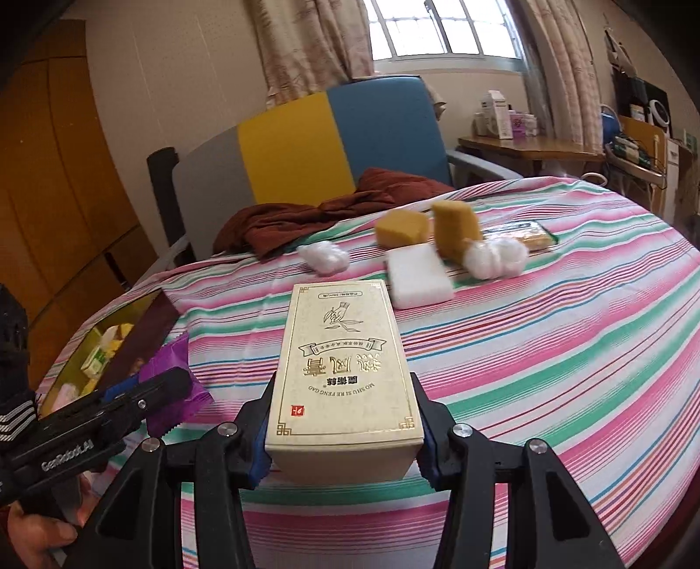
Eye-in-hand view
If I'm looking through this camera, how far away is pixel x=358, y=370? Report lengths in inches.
3.8 inches.

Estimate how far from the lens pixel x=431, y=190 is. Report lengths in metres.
0.589 metres.

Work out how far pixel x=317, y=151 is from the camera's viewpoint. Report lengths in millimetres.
863 millimetres.

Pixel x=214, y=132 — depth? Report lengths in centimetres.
101.0 centimetres.

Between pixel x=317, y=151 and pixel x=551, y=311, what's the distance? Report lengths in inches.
36.5 inches.

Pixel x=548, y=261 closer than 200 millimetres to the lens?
No.

